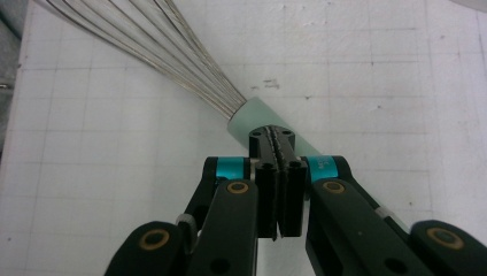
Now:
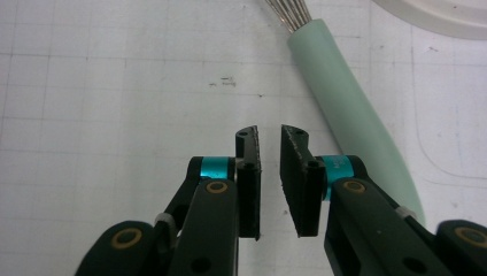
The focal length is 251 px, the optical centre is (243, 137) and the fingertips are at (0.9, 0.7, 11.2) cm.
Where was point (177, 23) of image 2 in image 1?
[215, 28]
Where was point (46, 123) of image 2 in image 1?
[86, 135]
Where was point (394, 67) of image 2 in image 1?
[460, 58]
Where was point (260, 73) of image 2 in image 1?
[305, 73]
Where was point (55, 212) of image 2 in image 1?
[93, 227]
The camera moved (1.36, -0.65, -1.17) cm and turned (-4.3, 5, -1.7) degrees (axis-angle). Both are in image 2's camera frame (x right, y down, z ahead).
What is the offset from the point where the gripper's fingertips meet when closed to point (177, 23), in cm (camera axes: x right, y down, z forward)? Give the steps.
Match in image 1: (215, 28)
Lens distortion: small
Corrected for the turn = (215, 28) rotated by (4.3, -5, 1.7) degrees = (195, 2)
Shift in y = 2 − 23 = -21 px
Pixels from centre = 2 − 137 = -135 px
Depth = (focal length × move down − pixels from centre × move ahead) ÷ shift = (251 × (-0.65) − (-135) × (-1.17)) ÷ (-21) = (-163.15 − 157.95) ÷ (-21) = -321.1 ÷ (-21) = 15.3 cm
Right of the camera = (x − centre x) × depth ÷ focal length = (177 − 243) × 15.3 ÷ 251 = -4.0 cm
Down from the camera = (y − centre y) × depth ÷ focal length = (23 − 137) × 15.3 ÷ 251 = -6.9 cm
From the fingertips = (right, down, depth) − fingertips = (-4.0, -6.9, 15.3) − (0.9, 0.7, 11.2) = (-4.9, -7.6, 4.1) cm
Between the fingers? no
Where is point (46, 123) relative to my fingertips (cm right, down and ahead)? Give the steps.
Match in image 1: (86, 135)
Lens distortion: small
Corrected for the turn = (86, 135) rotated by (4.3, -5, 1.7) degrees = (53, 110)
Shift in y = 110 − 123 = -13 px
Pixels from centre = 110 − 137 = -27 px
Depth = (focal length × move down − pixels from centre × move ahead) ÷ shift = (251 × (-0.65) − (-27) × (-1.17)) ÷ (-13) = (-163.15 − 31.59) ÷ (-13) = -194.74 ÷ (-13) = 15.0 cm
Right of the camera = (x − centre x) × depth ÷ focal length = (46 − 243) × 15.0 ÷ 251 = -11.8 cm
Down from the camera = (y − centre y) × depth ÷ focal length = (123 − 137) × 15.0 ÷ 251 = -0.8 cm
From the fingertips = (right, down, depth) − fingertips = (-11.8, -0.8, 15.0) − (0.9, 0.7, 11.2) = (-12.7, -1.5, 3.8) cm
Between the fingers? no
